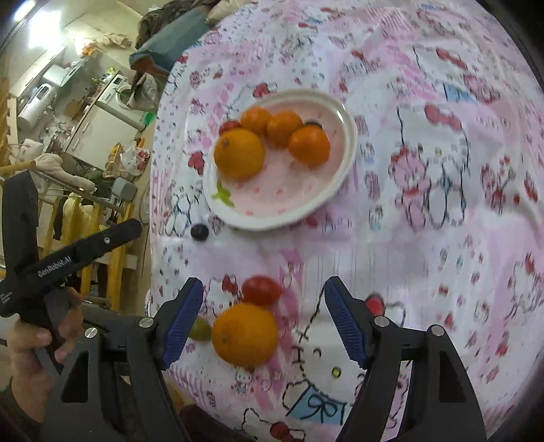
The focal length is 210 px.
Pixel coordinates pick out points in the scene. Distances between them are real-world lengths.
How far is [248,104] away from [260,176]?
5.74 inches

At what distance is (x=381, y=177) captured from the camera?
17.2cm

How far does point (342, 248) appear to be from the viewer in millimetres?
175

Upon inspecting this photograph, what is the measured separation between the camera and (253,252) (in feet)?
0.74

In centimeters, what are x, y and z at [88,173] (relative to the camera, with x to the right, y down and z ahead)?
(-180.5, -54.1, 154.1)

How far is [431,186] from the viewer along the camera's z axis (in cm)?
13.2

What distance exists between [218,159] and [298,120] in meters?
0.11

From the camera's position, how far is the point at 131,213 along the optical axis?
49.29 inches

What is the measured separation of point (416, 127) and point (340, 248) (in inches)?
5.86

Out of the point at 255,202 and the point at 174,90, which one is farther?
the point at 174,90

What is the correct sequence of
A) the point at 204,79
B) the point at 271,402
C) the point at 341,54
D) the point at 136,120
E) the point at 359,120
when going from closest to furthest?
1. the point at 271,402
2. the point at 359,120
3. the point at 341,54
4. the point at 204,79
5. the point at 136,120

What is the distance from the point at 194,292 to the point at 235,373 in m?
0.14

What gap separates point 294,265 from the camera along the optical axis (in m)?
0.20

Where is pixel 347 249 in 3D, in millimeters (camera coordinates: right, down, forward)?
(73, 20, 172)

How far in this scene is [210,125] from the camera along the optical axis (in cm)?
31.7

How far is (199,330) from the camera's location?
20.2cm

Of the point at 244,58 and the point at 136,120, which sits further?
the point at 136,120

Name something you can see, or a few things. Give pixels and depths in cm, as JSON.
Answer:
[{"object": "white plate", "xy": [272, 223], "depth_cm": 19.7}, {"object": "red tomato", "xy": [262, 291], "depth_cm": 18.8}, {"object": "green grape", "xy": [201, 330], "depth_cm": 20.3}, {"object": "dark grape", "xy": [200, 232], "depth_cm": 25.5}]
